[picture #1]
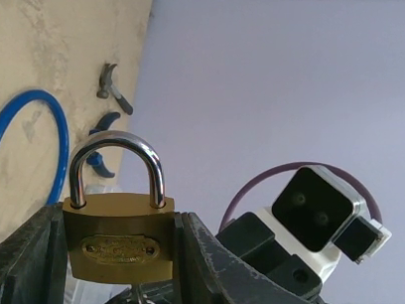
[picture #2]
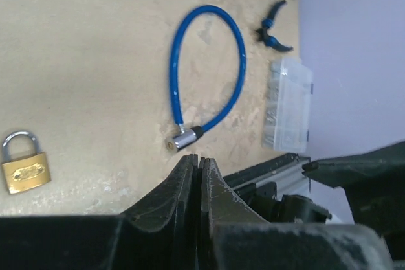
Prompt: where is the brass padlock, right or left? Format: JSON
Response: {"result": "left"}

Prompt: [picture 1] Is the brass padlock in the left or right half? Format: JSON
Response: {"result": "left"}

